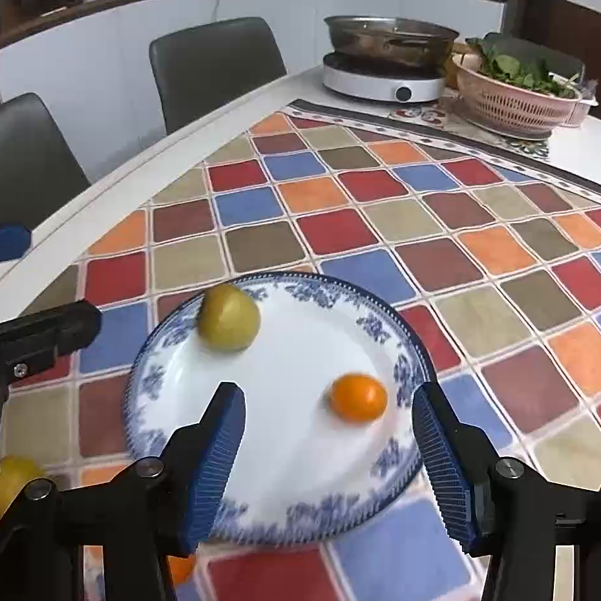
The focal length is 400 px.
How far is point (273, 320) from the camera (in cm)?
31.1
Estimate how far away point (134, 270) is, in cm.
35.5
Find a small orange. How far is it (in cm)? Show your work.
Location: (356, 397)
Opposite edges: (329, 398), (386, 398)
Apparent size = 386 - 329 = 57 px
True size ≈ 3.7 cm
Distance from the camera = focal length · true size / apparent size = 400 · 3.7 / 57 = 26.0 cm
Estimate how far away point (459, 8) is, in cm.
136.6
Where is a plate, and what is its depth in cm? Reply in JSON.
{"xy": [309, 476], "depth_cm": 22.5}
